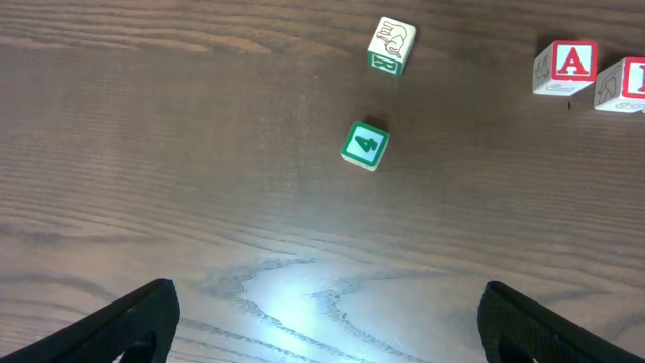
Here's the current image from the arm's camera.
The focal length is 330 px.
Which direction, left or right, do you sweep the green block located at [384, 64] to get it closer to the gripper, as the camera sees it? Left.
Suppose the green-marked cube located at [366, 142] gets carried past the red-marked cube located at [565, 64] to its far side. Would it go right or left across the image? Right.
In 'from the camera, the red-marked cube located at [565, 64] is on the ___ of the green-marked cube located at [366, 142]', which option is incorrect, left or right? Left.
